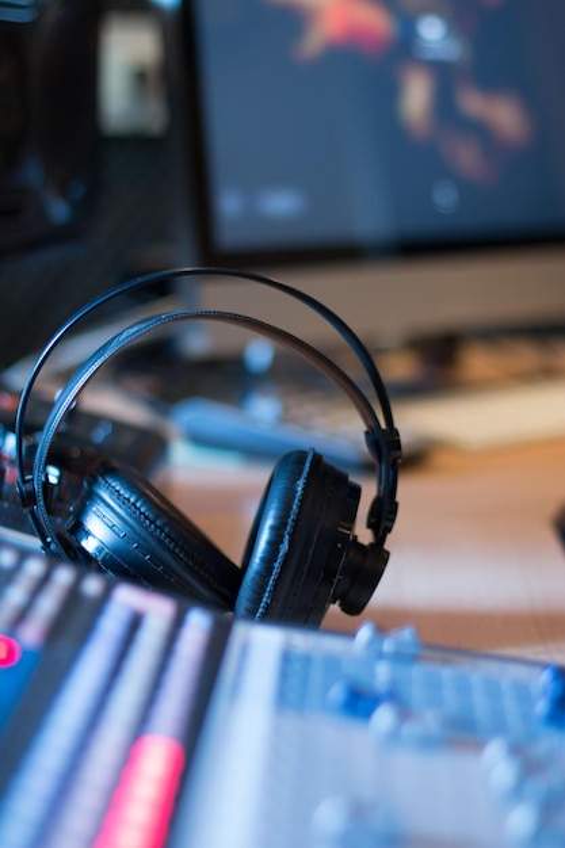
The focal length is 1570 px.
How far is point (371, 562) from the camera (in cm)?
72.4
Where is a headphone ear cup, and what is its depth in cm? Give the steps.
Location: (149, 538)
Opposite edges: (83, 492), (235, 598)
Apparent span = √((235 − 83)² + (598 − 492)²) = 185 px
Actual span ≈ 8.4 cm
Distance = focal length × actual span / apparent span = 1570 × 8.4 / 185 = 71.3 cm
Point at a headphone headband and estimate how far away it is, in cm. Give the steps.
Location: (137, 331)
Opposite edges: (23, 390), (384, 388)
Apparent span = √((384 − 23)² + (390 − 388)²) = 361 px
Actual span ≈ 16.7 cm
Distance = focal length × actual span / apparent span = 1570 × 16.7 / 361 = 72.6 cm
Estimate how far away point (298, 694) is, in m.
0.597
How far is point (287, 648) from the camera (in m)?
0.619
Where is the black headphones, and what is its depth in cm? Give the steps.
Location: (286, 515)
Opposite edges: (15, 434), (384, 537)
Apparent span = √((384 − 15)² + (537 − 434)²) = 383 px
Actual span ≈ 17.4 cm
Distance = focal length × actual span / apparent span = 1570 × 17.4 / 383 = 71.3 cm
